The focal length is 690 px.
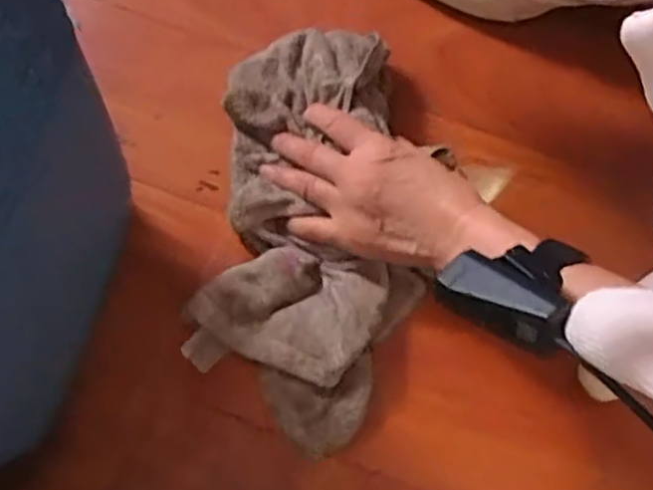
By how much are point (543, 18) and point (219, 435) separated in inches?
15.69

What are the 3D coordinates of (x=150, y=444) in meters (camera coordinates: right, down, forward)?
(-0.114, 0.129, 0.448)

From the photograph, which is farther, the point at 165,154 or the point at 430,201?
the point at 165,154

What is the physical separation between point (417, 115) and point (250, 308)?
194 millimetres

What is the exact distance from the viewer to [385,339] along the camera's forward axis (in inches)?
19.02

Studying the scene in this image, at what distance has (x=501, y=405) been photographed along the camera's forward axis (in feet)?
1.55

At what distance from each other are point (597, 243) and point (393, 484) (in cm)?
22.8

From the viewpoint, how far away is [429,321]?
1.595 feet

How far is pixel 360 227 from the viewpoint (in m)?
0.46

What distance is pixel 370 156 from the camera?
453 mm

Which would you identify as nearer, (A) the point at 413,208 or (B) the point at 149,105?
(A) the point at 413,208

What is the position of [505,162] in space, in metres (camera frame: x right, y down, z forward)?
(0.135, -0.062, 0.519)

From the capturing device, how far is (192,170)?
520mm

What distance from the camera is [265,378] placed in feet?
1.55

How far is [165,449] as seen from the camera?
0.45 meters

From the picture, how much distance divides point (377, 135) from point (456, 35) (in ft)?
0.49

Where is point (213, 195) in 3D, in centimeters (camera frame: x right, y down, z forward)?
(-8.5, -3.7, 51.6)

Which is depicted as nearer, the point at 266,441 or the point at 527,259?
the point at 527,259

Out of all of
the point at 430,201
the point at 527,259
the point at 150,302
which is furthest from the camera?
the point at 150,302

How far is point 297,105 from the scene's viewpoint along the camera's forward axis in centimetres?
50.4

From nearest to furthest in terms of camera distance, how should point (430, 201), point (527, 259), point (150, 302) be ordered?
point (527, 259) < point (430, 201) < point (150, 302)

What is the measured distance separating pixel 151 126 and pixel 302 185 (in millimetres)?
135

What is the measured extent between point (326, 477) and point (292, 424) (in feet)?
0.13
